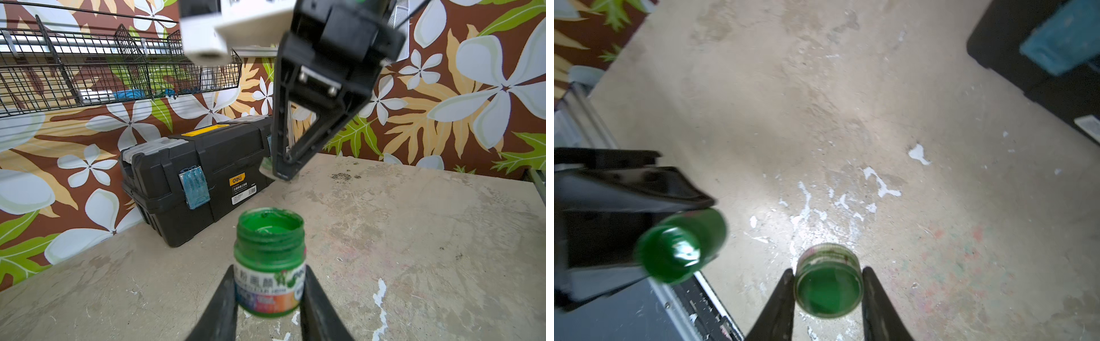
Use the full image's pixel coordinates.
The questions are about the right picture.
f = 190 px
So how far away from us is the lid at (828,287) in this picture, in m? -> 0.084 metres.
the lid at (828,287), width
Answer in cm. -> 3.0 centimetres.
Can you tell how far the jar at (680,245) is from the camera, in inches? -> 3.9 inches.
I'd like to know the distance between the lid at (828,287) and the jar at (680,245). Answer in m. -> 0.078 metres.
